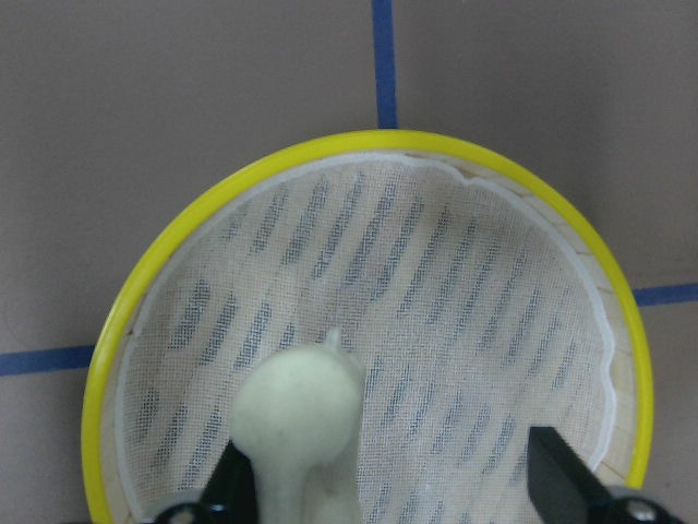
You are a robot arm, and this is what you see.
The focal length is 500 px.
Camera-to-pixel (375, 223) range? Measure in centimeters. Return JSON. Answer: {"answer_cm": 23.1}
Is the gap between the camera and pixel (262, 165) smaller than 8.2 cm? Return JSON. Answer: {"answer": false}
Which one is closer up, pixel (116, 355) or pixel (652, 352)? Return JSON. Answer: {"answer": "pixel (116, 355)"}
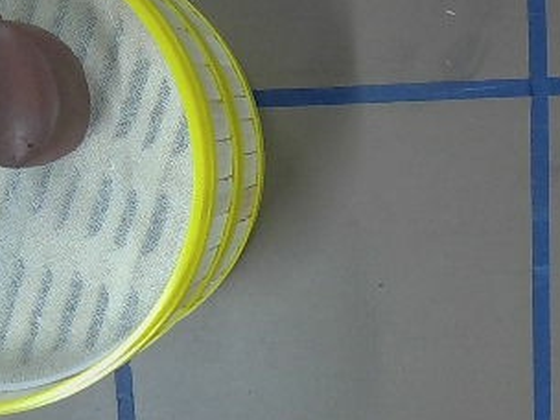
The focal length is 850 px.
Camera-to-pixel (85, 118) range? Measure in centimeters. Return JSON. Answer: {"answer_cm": 40.9}
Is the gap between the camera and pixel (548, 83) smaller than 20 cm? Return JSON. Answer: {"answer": false}
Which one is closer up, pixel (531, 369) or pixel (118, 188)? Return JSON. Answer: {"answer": "pixel (118, 188)"}
